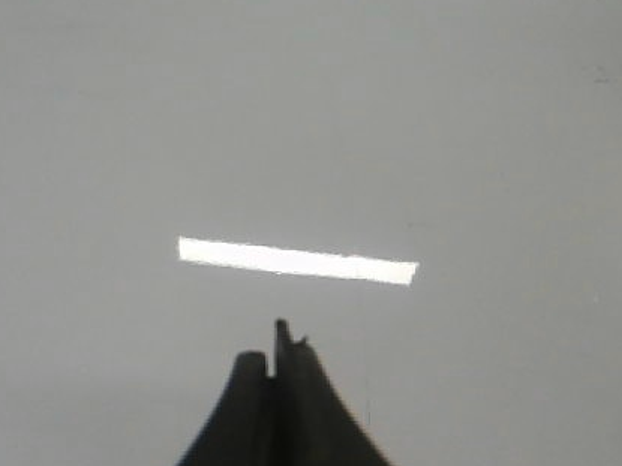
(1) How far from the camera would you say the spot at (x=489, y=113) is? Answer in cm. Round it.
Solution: Close to 39 cm.
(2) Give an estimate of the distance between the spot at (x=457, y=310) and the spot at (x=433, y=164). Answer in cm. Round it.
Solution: Just about 8 cm.
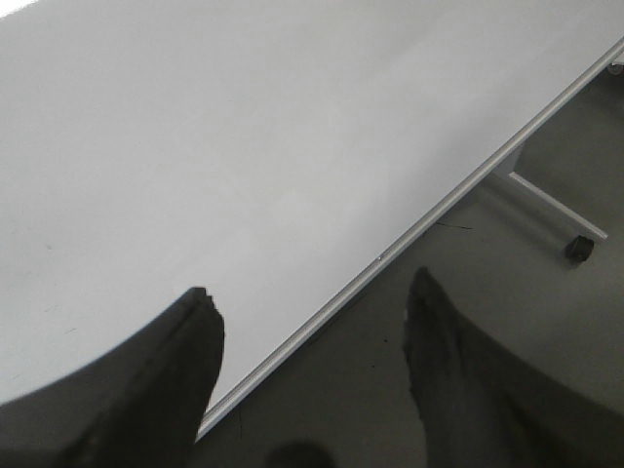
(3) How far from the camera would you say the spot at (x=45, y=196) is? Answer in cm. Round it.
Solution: Close to 33 cm.
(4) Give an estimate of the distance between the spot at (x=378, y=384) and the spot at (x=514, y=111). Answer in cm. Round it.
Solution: Just about 64 cm.
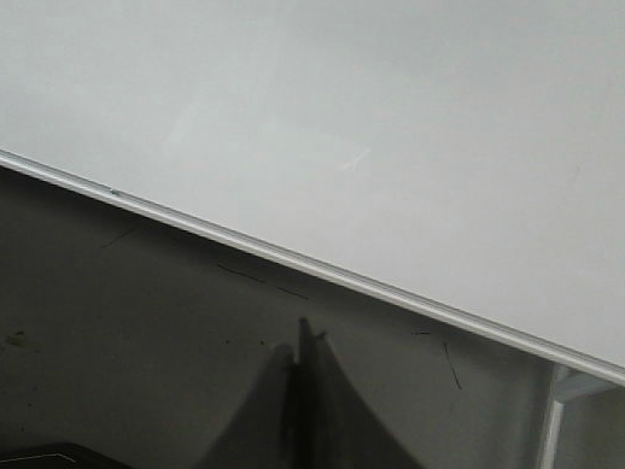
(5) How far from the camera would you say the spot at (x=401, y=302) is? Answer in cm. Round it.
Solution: Close to 50 cm.
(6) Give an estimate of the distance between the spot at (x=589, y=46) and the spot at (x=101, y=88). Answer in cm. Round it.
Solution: Just about 35 cm.
